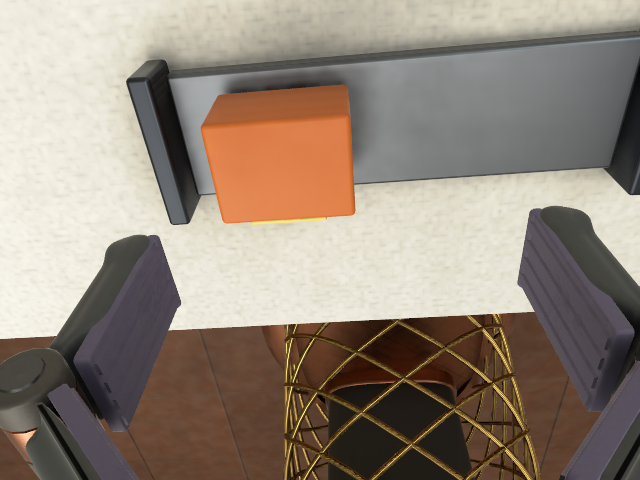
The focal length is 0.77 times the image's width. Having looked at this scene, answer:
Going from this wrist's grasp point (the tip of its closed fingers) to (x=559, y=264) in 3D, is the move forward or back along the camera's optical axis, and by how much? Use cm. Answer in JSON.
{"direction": "back", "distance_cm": 2.6}

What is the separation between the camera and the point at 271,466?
1715 millimetres

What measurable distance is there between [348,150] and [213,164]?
0.171 feet

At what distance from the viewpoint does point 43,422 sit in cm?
8.9

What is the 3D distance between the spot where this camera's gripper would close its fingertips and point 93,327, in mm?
64

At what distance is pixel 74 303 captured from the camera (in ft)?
0.983

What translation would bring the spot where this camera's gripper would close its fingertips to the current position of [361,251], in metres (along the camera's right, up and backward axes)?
(0.017, -0.002, -0.137)

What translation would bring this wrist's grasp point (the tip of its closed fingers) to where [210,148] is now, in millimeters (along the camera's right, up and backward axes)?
(-48, 39, -50)

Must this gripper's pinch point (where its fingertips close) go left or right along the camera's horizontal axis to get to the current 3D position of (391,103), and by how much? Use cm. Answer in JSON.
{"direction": "right", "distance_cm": 2.5}

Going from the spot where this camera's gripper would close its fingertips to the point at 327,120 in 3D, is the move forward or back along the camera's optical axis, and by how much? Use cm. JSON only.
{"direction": "forward", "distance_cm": 4.3}

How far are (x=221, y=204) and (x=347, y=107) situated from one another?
0.064 metres

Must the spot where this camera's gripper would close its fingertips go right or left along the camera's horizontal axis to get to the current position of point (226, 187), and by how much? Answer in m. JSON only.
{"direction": "left", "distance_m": 0.043}

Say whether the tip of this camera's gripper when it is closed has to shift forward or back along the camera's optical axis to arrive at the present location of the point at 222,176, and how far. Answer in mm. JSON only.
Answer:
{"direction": "forward", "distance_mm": 57}

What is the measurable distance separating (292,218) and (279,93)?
52 mm

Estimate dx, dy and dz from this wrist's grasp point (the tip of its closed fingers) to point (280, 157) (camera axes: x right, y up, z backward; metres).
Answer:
(-0.021, 0.036, -0.052)

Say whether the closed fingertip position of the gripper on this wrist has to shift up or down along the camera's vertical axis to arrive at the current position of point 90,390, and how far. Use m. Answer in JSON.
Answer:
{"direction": "down", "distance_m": 0.026}

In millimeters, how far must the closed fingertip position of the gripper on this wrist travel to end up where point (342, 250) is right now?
137

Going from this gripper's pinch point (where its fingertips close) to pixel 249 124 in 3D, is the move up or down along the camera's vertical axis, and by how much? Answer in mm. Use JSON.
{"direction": "up", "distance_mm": 47}

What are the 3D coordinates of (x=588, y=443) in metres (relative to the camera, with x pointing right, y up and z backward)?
(0.040, -0.030, -0.073)

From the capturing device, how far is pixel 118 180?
25.0cm
